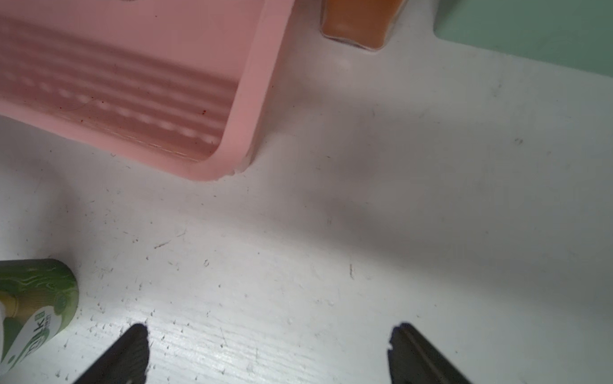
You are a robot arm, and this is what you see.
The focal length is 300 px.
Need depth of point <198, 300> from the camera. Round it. 19 cm
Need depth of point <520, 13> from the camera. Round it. 16 cm
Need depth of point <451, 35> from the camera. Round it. 19 cm
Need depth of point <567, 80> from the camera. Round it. 20 cm
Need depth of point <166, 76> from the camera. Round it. 19 cm
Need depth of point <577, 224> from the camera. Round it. 20 cm
